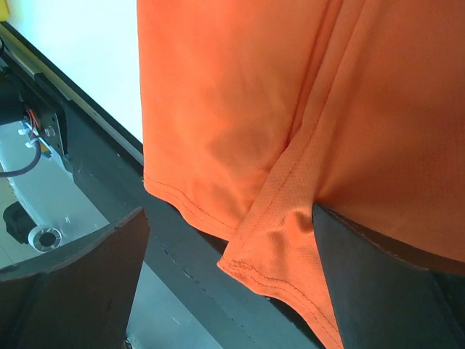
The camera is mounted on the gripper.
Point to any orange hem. (283, 248)
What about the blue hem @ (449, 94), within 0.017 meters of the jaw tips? no blue hem in this image
